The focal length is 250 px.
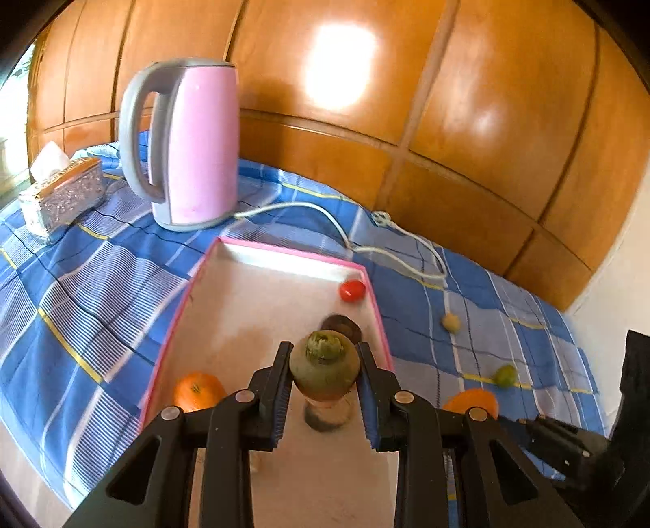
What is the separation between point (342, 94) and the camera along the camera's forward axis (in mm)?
356

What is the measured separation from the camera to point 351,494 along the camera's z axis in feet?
0.444

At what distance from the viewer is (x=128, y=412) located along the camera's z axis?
130 mm

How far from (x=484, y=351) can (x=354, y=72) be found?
50.6 centimetres

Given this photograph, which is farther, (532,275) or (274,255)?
(532,275)

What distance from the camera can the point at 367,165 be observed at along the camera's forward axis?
17.19 inches

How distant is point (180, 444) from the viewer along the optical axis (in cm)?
5.4

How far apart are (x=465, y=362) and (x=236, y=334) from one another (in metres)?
0.275

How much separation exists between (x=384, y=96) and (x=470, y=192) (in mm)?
253

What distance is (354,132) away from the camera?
40.1cm

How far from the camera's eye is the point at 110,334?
0.553ft

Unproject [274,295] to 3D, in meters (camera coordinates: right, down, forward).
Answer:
(-0.052, 0.013, 0.267)

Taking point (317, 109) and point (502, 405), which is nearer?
point (502, 405)

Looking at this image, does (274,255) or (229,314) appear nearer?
(229,314)

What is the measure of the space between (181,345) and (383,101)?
47.3cm

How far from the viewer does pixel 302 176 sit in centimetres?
46.5

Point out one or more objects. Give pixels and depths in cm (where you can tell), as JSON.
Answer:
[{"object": "pink-rimmed tray", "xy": [284, 255], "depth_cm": 28.8}, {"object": "silver tissue box", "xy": [61, 195]}, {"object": "pink kettle", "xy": [191, 142], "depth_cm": 23.7}, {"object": "carrot", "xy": [325, 364], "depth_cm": 9.0}]

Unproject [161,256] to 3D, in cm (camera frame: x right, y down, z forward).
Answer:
(-20.1, -3.4, 26.5)
